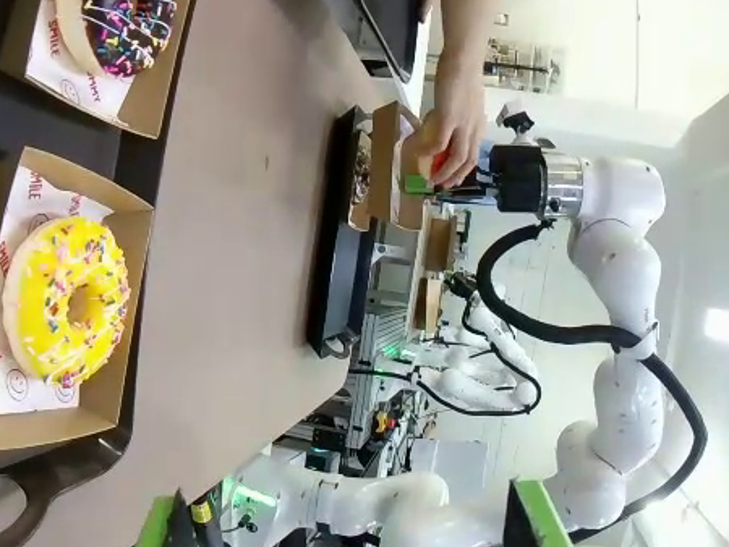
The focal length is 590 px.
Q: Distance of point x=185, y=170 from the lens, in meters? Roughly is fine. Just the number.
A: 0.5
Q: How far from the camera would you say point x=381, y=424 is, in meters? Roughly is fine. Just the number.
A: 2.8
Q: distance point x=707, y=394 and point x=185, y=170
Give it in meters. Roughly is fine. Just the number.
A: 3.7
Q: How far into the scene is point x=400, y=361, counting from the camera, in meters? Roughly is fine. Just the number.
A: 2.8
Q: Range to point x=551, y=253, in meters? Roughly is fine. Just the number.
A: 4.6
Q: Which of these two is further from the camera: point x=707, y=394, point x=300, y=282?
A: point x=707, y=394
